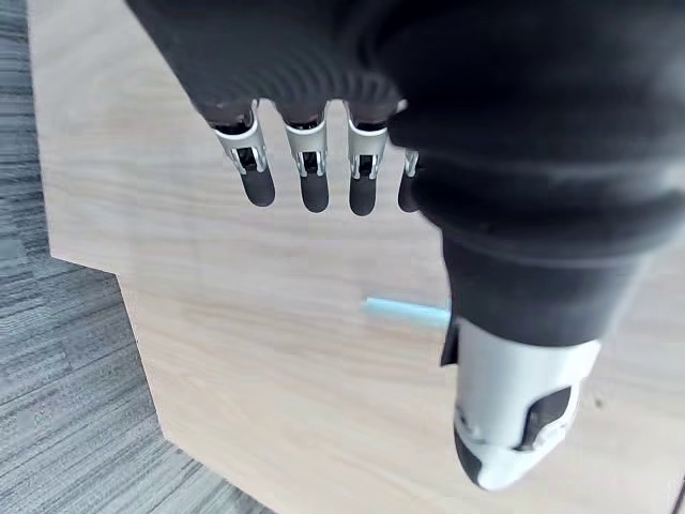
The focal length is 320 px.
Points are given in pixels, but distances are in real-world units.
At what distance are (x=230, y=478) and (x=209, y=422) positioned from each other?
131mm

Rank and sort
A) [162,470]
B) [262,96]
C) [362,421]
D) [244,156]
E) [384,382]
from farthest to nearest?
[162,470]
[362,421]
[384,382]
[244,156]
[262,96]

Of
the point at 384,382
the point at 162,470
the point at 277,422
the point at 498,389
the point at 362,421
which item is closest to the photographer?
the point at 498,389

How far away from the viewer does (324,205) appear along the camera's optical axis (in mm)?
188

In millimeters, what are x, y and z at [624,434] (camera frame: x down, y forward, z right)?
(133, 263, 217)

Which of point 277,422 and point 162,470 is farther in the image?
point 162,470

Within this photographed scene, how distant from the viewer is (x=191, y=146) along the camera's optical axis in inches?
14.93

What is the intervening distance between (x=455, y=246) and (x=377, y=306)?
282 mm

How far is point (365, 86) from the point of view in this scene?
7.4 cm

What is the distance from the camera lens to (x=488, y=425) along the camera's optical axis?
0.07m

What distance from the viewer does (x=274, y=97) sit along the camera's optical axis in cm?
8.4

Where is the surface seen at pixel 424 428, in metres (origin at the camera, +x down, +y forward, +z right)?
(0.176, 0.358, 0.078)

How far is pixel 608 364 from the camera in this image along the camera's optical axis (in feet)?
0.82

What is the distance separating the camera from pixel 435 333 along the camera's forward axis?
12.26 inches

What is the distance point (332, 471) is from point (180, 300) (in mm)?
337

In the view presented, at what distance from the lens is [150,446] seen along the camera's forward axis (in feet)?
2.52

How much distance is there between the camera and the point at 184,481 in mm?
850

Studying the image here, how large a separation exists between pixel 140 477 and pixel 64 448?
0.20 metres

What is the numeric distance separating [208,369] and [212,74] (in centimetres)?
54.3

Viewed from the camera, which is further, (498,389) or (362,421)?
(362,421)

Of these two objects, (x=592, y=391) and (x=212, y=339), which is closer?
(x=592, y=391)

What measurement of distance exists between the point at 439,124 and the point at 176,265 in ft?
1.60

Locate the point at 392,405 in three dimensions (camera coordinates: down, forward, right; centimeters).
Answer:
(15.6, 37.0, 4.4)
